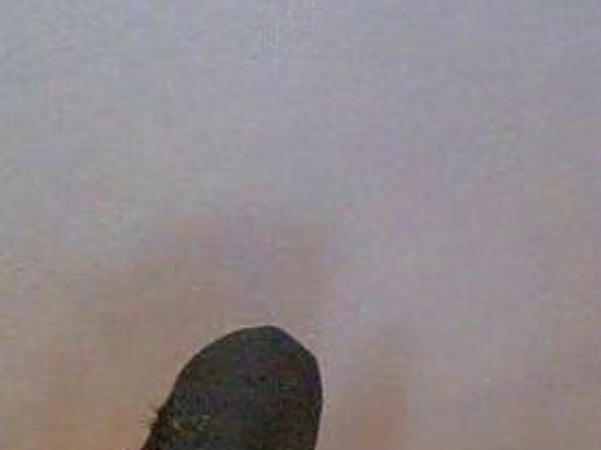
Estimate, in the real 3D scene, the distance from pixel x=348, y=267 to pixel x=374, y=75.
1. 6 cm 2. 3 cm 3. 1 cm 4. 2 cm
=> 1
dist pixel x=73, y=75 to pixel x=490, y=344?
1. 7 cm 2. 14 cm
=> 2
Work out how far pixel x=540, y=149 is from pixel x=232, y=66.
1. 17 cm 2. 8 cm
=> 2
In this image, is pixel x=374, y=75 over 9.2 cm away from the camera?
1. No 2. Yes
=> 2
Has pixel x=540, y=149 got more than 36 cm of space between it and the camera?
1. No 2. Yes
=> 1
